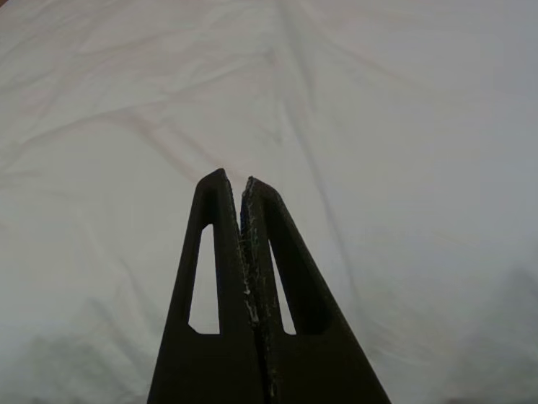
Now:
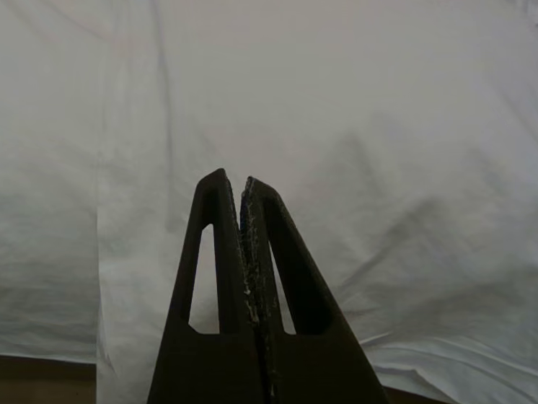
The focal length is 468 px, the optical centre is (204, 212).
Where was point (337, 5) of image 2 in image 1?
[478, 125]
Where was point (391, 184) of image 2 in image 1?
out of view
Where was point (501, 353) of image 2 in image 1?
out of view
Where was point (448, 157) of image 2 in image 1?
out of view
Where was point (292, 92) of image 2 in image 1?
[452, 235]
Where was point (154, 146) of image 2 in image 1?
[341, 294]
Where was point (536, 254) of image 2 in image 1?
out of view
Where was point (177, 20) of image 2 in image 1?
[332, 172]
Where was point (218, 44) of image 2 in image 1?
[374, 193]
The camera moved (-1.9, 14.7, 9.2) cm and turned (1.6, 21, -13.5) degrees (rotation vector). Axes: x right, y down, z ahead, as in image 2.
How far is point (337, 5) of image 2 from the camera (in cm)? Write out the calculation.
In image 1: (478, 125)
Lens distortion: small
Without the rotation = (478, 125) rotated by (-1.6, -21, 13.5) degrees = (291, 188)
Shift in y = 188 − 5 = 183 px
Pixels from centre = 188 − 212 = -24 px
Depth = (focal length × move down − pixels from centre × move ahead) ÷ shift = (468 × 14.7 − (-24) × 9.2) ÷ 183 = (6879.6 − (-220.8)) ÷ 183 = 7100.4 ÷ 183 = 38.8 cm
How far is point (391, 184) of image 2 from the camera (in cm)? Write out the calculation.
In image 1: out of view, so can't triangulate
Estimated depth ≈ 31.8 cm
